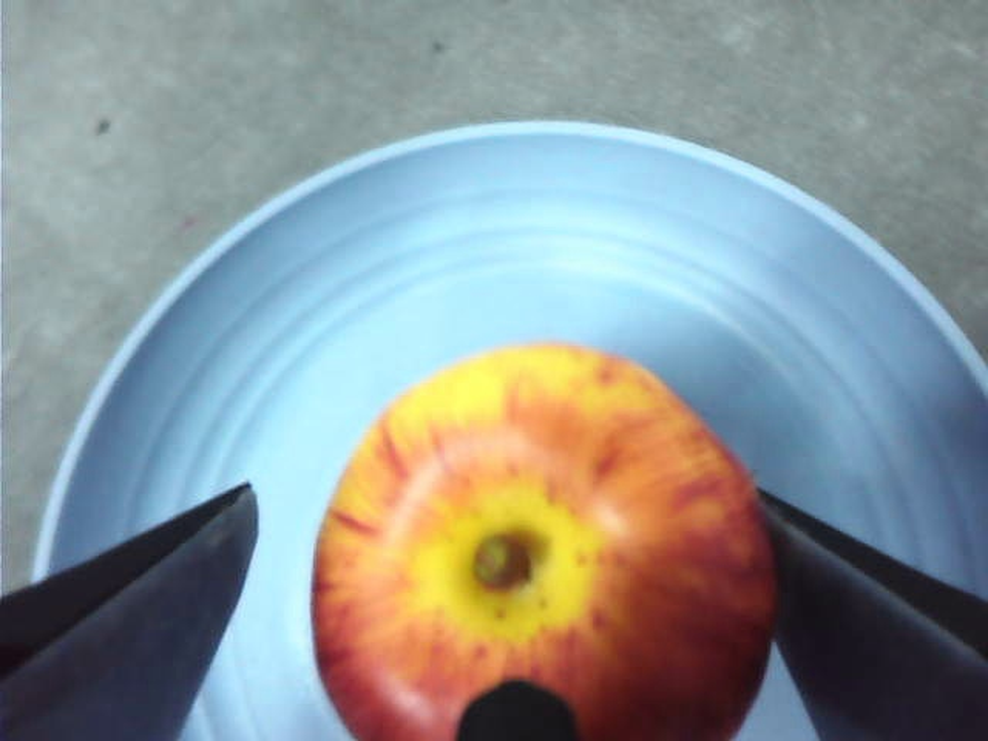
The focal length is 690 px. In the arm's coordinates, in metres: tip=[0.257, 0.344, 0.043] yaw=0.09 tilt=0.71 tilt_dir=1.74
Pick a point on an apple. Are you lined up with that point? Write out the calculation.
Apple: pixel (539, 541)
Spot straight below the gripper: (505, 502)
Error right in the picture ≈ 0.006 m
Error up in the picture ≈ -0.011 m
Picture right, in the arm's axes = (cos(yaw), sin(yaw)) = (cos(0.09), sin(0.09)) = (0.996, 0.090)
Picture up, in the arm's axes = (-sin(yaw), cos(yaw)) = (-0.090, 0.996)
Move = error right · picture right + error up · picture up = 0.006 · (0.996, 0.090) + (-0.011) · (-0.090, 0.996) = (0.007, -0.010) m
Target = tip + move = (0.257, 0.344) + (0.007, -0.010) = (0.264, 0.334) m
Distance to move = √(0.007² + (-0.010)²) = 0.012 m
Lined up (within 0.02 m)? 0.012 < 0.02, so yes
